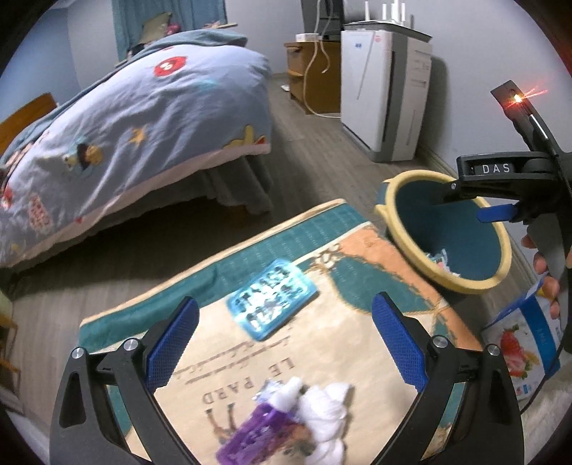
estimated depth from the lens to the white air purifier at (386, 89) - 60.1 centimeters.
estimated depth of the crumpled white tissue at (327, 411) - 14.4 centimeters.
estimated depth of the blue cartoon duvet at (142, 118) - 32.9 centimeters.
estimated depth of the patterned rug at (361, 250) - 28.9 centimeters.
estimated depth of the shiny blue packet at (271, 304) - 24.6 centimeters.
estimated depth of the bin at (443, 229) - 41.0 centimeters.
